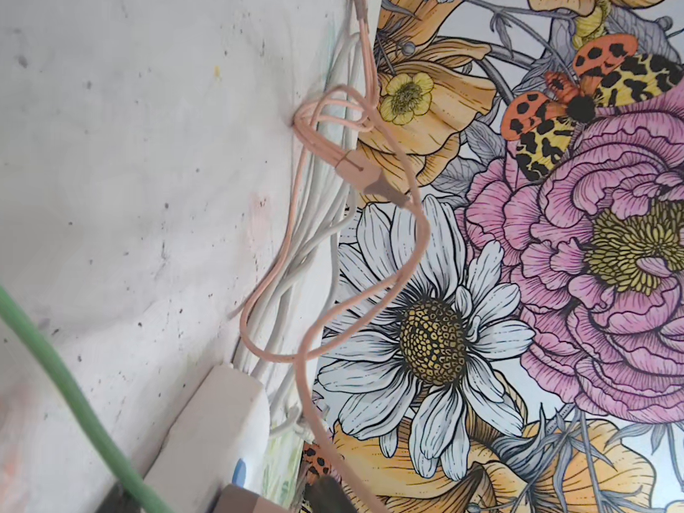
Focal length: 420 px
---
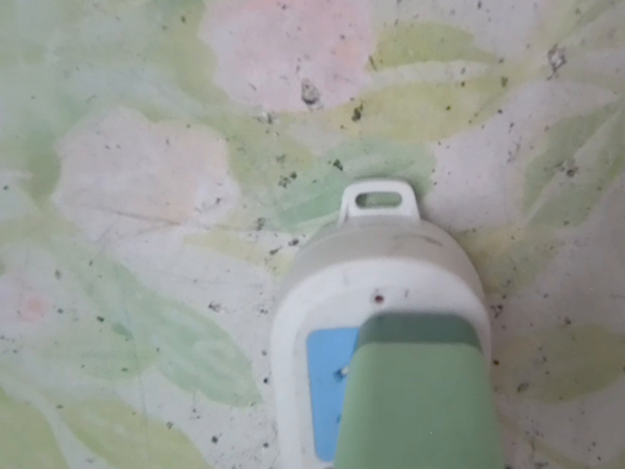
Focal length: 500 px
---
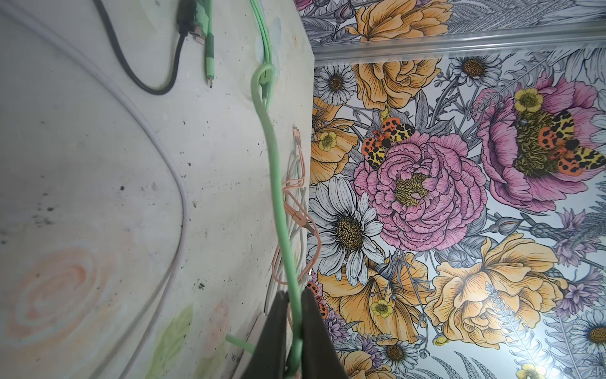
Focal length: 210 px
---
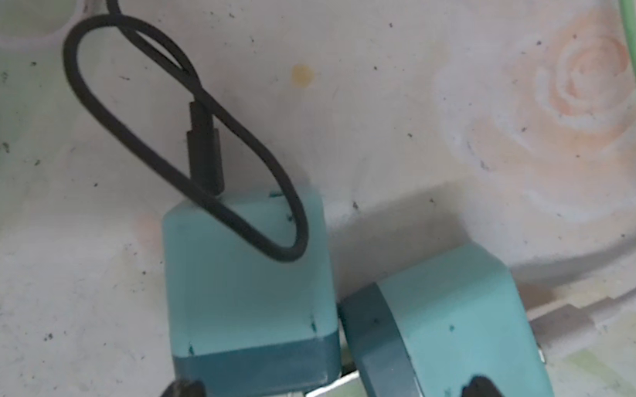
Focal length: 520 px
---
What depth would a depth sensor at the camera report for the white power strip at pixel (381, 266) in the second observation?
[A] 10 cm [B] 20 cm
[A]
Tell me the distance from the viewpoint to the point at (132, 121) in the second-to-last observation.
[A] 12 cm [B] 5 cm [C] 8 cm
[A]
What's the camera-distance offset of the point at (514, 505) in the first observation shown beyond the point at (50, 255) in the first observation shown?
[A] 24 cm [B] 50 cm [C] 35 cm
[B]
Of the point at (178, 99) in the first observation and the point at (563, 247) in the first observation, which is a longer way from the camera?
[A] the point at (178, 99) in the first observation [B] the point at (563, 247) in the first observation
[B]
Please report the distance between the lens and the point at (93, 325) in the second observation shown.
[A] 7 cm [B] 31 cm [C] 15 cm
[C]
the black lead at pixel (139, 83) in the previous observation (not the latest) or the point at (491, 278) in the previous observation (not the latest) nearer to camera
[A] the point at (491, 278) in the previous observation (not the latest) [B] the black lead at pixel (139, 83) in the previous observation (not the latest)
[B]
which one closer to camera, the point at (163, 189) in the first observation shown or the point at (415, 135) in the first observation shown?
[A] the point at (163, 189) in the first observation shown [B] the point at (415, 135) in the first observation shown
[A]
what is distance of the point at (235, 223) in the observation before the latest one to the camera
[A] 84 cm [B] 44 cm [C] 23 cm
[C]
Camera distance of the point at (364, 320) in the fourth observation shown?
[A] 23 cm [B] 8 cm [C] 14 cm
[C]
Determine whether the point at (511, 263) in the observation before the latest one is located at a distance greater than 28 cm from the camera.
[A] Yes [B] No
[A]
